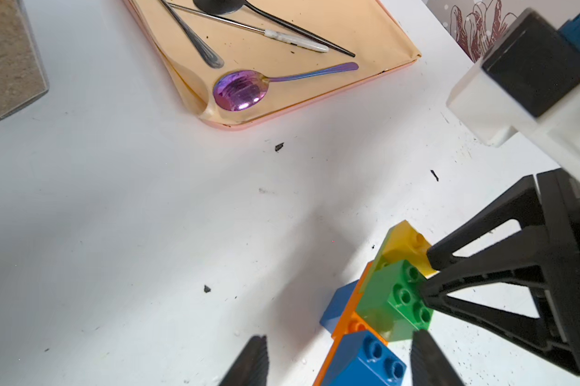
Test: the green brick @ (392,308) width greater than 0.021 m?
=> yes
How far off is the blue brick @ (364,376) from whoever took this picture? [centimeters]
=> I'd estimate 16.1 cm.
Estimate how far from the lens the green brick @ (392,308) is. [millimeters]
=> It's about 184 mm away.
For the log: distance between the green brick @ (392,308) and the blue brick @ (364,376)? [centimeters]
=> approx 3.8 cm
